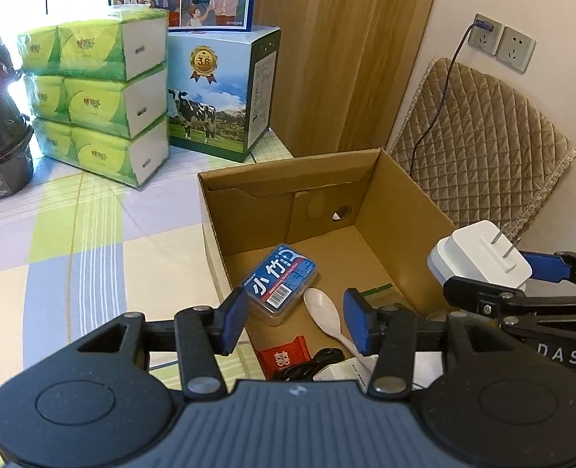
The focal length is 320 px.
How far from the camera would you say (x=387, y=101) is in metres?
0.81

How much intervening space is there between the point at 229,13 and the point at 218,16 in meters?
0.02

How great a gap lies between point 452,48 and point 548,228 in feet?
1.65

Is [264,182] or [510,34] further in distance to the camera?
[510,34]

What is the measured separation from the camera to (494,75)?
21.83 inches

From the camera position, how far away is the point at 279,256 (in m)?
0.35

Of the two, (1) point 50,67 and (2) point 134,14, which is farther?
(1) point 50,67

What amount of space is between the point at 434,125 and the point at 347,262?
507mm

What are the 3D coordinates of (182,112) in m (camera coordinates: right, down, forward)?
(-0.171, -0.194, 0.464)

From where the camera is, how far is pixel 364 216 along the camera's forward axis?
16.40 inches

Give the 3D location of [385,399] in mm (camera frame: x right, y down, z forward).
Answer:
(20, 35, 57)

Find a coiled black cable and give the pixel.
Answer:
(312, 366)

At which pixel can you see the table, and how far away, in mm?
(91, 245), 360 mm

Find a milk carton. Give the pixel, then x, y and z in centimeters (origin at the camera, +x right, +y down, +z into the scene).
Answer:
[219,92], at (-10.2, -20.6, 42.4)

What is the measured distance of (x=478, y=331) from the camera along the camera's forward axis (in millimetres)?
80

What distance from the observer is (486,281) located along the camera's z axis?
0.520 feet

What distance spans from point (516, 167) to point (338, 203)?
0.45 meters

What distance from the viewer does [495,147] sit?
564 millimetres

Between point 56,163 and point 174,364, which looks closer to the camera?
point 174,364

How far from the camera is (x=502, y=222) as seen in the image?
0.58m
